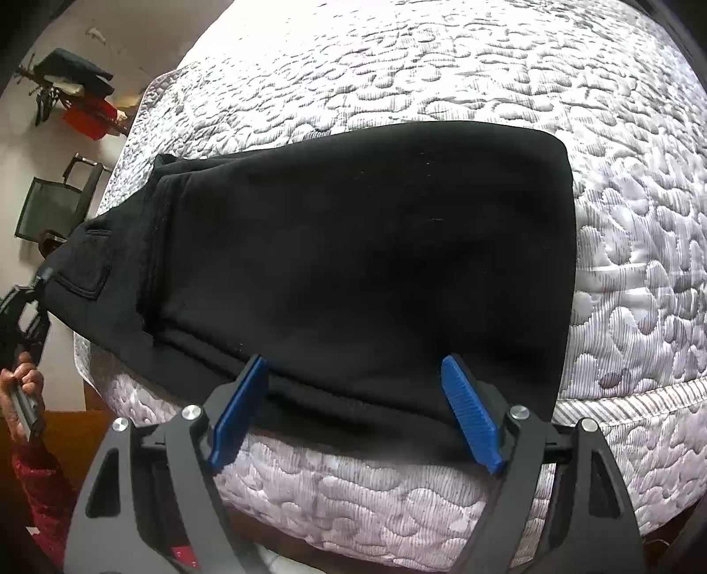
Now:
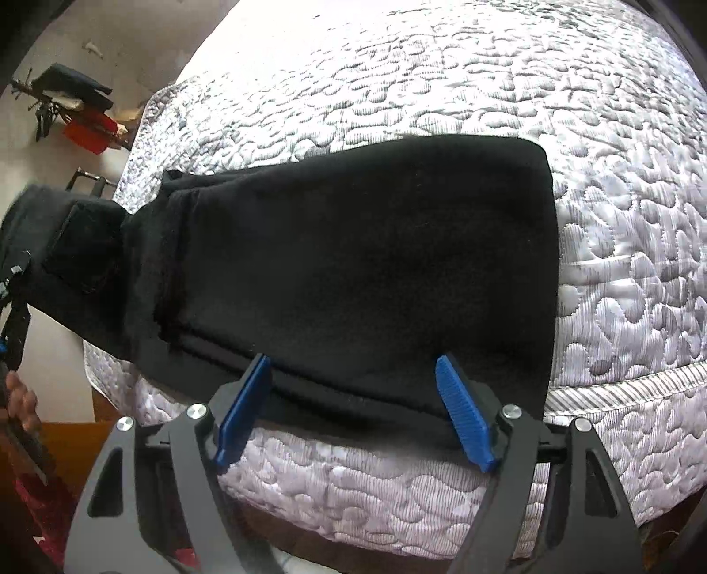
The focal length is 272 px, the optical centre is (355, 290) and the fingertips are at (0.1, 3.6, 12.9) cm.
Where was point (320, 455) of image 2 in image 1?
[309, 464]
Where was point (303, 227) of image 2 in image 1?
[298, 215]
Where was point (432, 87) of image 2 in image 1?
[443, 75]
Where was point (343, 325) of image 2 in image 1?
[341, 324]
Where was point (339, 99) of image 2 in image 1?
[342, 83]
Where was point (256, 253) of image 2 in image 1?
[246, 243]
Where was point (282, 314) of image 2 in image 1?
[275, 310]
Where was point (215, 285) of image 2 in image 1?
[201, 276]
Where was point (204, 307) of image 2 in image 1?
[191, 300]
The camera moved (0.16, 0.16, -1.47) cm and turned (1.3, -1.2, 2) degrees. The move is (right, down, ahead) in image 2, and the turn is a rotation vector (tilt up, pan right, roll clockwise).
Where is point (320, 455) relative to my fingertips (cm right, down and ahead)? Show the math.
In image 1: (309, 464)
Lens distortion: too large to triangulate
Depth ≈ 14.4 cm
Right of the camera ≈ -2.2 cm
Down from the camera ≈ 10.2 cm
Offset = (right, down, depth) − fingertips = (-2.2, 10.2, 14.4) − (0.1, 3.6, 12.9) = (-2.3, 6.6, 1.5) cm
If I closed now, would that point be between the fingertips? no
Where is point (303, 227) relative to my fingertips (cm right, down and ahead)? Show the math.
In image 1: (298, 215)
Lens distortion: small
With the camera's turn undone = (298, 215) rotated by (-1.3, 1.2, -2) degrees = (302, 224)
Disparity in y = 224 − 227 = -3 px, too small to triangulate
Depth ≈ 14.8 cm
Right of the camera = (x − centre x) × depth ÷ focal length = (303 − 355) × 14.8 ÷ 272 = -2.8 cm
Down from the camera = (y − centre y) × depth ÷ focal length = (227 − 290) × 14.8 ÷ 272 = -3.4 cm
Offset = (right, down, depth) − fingertips = (-2.8, -3.4, 14.8) − (0.1, 3.6, 12.9) = (-2.9, -7.0, 1.9) cm
If I closed now, would that point be between the fingertips? no
